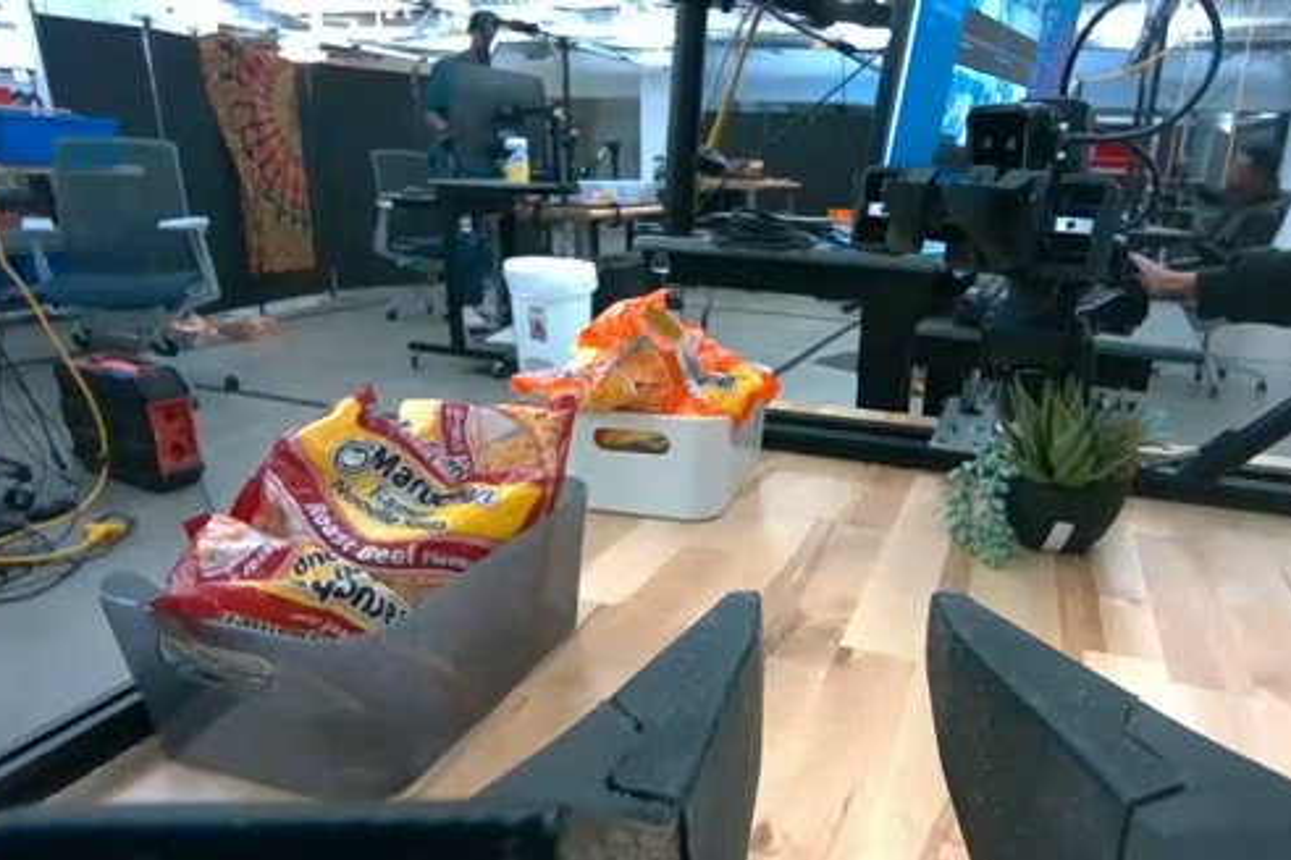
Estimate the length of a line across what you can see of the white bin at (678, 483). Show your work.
Physical size ≈ 7.5 cm
Opposite edges: (667, 418), (670, 517)
Size in the image = √((670 - 667)² + (517 - 418)²) = 99 px
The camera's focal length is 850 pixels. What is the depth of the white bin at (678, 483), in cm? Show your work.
Distance from the camera = focal length · physical size / size in the image = 850 · 7.5 / 99 = 64.4 cm
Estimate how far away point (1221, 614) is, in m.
0.52
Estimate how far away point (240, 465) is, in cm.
298.5
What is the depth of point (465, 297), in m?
4.53
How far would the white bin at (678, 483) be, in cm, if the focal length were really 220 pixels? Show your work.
Distance from the camera = focal length · physical size / size in the image = 220 · 7.5 / 99 = 16.7 cm
